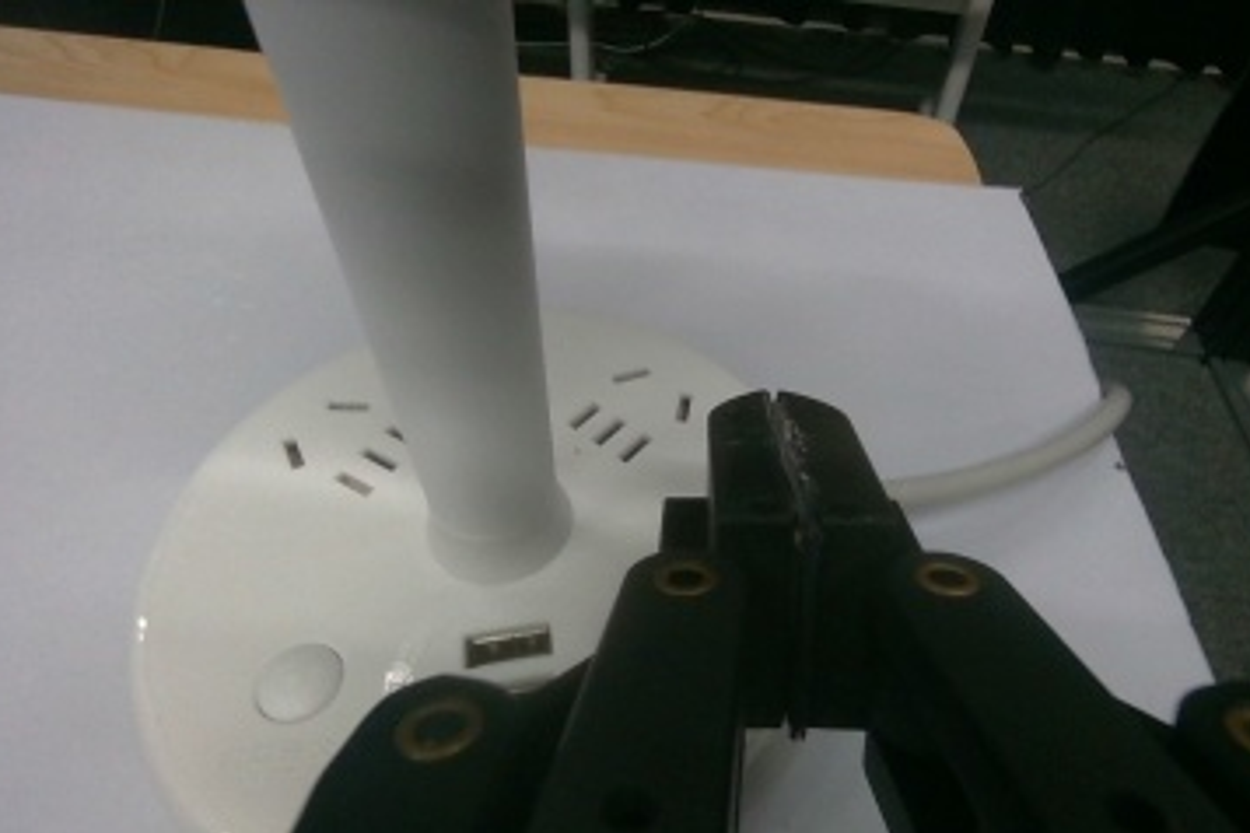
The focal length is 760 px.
Does the round button need moving right or left to be centred horizontally in the frame? Right.
right or left: where does the USB port have to go to get to the round button? Left.
